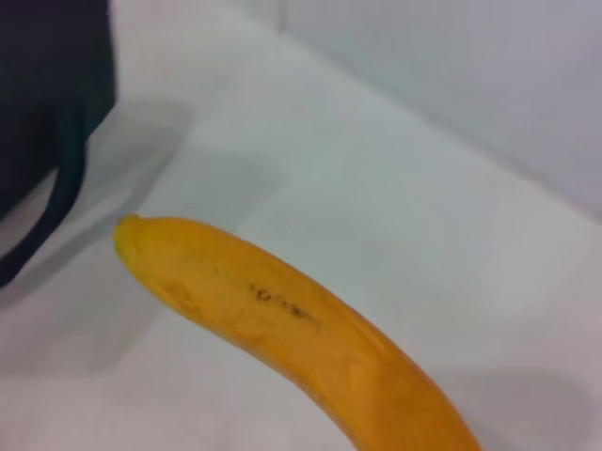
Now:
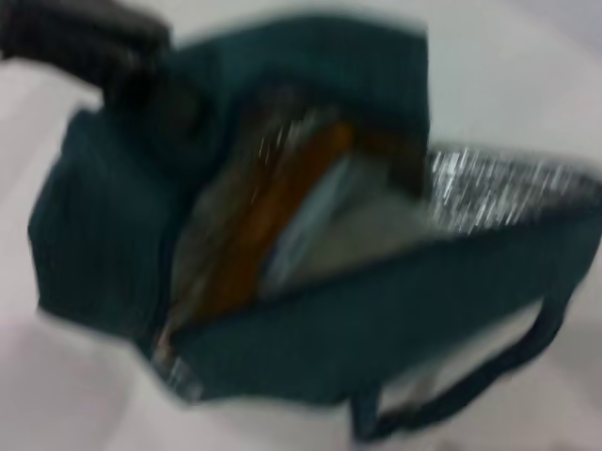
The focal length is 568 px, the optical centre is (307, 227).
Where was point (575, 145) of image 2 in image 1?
[209, 60]
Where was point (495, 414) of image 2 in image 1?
[102, 312]
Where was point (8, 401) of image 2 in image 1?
out of view
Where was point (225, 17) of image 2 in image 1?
out of view
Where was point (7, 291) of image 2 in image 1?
out of view
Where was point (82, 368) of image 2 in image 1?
out of view
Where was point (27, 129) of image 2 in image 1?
out of view
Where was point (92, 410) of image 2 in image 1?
out of view
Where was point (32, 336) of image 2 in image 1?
out of view
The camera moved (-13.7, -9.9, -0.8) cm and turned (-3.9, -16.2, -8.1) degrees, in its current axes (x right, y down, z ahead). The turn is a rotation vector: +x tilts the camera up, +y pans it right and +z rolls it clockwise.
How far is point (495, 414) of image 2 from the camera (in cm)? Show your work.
In image 1: (102, 312)
Lens distortion: small
Corrected for the turn = (102, 312) rotated by (3.9, 16.2, 8.1) degrees = (265, 252)
Disparity in x = 265 − 495 = -230 px
Pixels from centre = 265 − 307 = -42 px
Depth = (focal length × move right − pixels from centre × move ahead) / disparity = (568 × (-13.7) − (-42) × (-0.8)) / (-230) = (-7781.6 − 33.6) / (-230) = -7815.2 / (-230) = 34.0 cm
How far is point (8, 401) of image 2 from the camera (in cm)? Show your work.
In image 1: out of view, so can't triangulate
Estimated depth ≈ 40.9 cm
